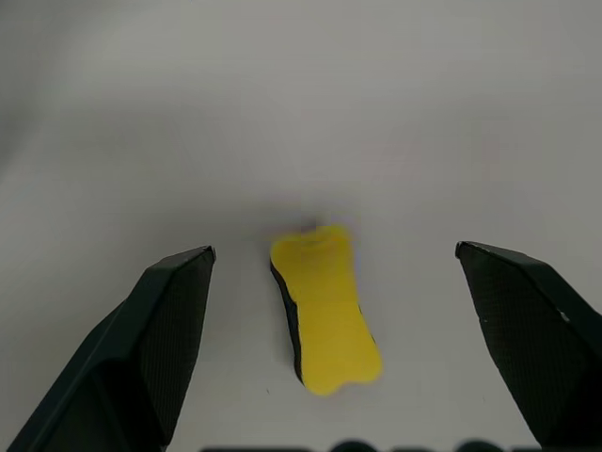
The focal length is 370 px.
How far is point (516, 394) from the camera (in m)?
0.077
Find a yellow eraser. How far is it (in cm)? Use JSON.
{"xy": [324, 315], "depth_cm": 16.0}
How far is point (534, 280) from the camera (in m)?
0.072
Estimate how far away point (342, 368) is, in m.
0.156
